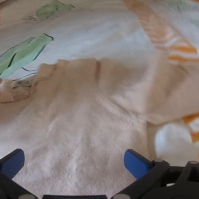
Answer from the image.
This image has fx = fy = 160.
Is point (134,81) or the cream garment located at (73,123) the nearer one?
The cream garment located at (73,123) is nearer.

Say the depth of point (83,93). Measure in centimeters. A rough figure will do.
24 centimeters.

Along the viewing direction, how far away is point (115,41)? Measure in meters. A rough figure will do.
Somewhere near 0.38 meters.

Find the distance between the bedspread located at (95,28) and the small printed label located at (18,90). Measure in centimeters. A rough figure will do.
Best guess: 30 centimeters.

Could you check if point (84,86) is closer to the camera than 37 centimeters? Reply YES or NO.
YES

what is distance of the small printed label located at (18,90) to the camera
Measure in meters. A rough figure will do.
0.29 meters.

